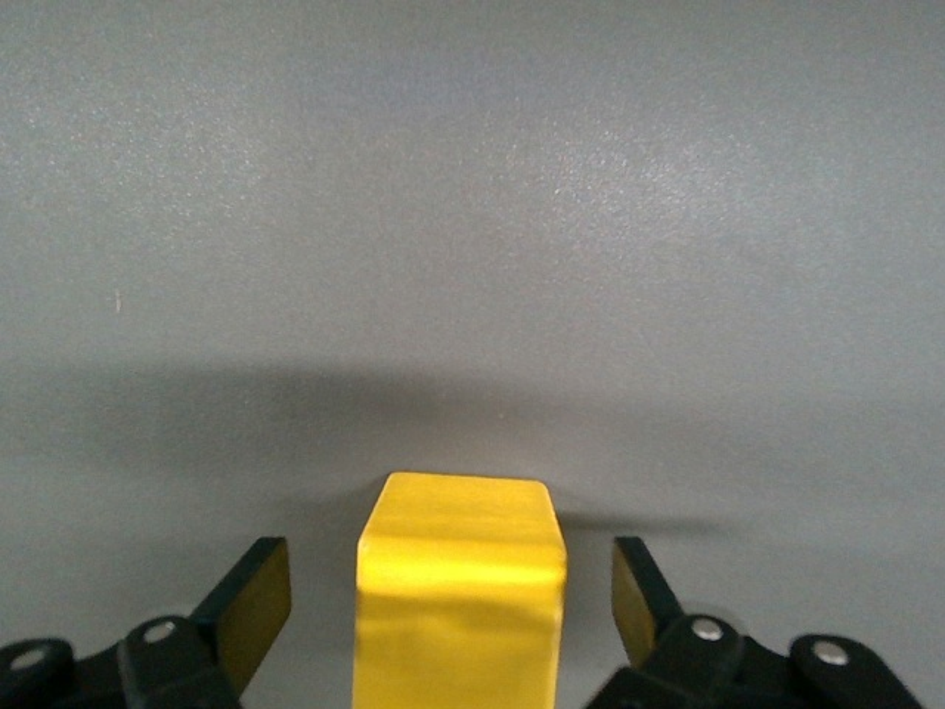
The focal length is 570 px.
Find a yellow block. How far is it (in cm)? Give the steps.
Position in the image: (461, 554)
Opposite edges: (358, 589), (563, 596)
Apparent span = √((563 - 358)² + (596 - 589)²) = 205 px
Actual span ≈ 4.5 cm
Depth = focal length × actual span / apparent span = 570 × 4.5 / 205 = 12.5 cm
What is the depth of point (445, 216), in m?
0.172
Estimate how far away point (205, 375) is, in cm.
17.6
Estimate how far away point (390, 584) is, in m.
0.123
